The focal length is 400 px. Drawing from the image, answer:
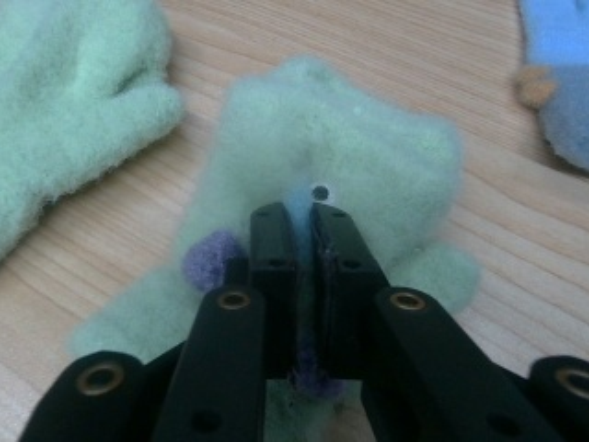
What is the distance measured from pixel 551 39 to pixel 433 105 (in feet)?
0.190

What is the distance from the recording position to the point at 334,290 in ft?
0.247

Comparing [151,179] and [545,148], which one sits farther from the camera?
[545,148]

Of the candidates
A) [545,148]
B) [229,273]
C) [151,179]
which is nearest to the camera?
[229,273]

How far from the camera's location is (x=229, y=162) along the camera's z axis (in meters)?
0.096

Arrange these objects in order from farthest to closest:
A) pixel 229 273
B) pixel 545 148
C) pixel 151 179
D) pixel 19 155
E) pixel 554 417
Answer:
pixel 545 148, pixel 151 179, pixel 19 155, pixel 229 273, pixel 554 417

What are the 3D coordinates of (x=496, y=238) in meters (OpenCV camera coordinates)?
(0.062, 0.005, 0.129)

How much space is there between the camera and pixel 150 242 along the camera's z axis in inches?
4.63

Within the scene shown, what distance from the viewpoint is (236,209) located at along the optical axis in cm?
9.6

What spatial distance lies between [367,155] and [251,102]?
30 mm

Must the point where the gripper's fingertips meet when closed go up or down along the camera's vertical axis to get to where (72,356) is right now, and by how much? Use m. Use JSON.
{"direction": "down", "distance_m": 0.029}

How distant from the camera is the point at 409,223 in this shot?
9.7 centimetres

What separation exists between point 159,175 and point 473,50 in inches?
5.30

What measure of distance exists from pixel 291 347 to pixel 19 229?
3.27 inches

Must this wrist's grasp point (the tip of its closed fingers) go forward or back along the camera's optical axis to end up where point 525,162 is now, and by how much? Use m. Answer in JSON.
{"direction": "forward", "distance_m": 0.031}

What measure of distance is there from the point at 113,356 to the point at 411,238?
7.0 centimetres

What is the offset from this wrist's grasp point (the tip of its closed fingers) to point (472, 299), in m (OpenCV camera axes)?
(0.050, 0.015, 0.000)

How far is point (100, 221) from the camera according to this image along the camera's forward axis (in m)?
0.119

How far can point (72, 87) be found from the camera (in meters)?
0.118

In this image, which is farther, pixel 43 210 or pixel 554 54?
pixel 554 54

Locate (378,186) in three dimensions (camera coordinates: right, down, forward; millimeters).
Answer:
(19, -8, 95)

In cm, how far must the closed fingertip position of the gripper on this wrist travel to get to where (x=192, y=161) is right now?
4.6

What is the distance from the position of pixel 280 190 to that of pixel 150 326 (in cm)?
4.4

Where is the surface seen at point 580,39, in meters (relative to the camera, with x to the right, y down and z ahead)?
(0.109, -0.070, 0.164)

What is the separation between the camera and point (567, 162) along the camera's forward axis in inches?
5.72

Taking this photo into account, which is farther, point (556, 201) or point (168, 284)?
point (556, 201)

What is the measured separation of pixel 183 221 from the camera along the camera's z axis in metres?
0.120
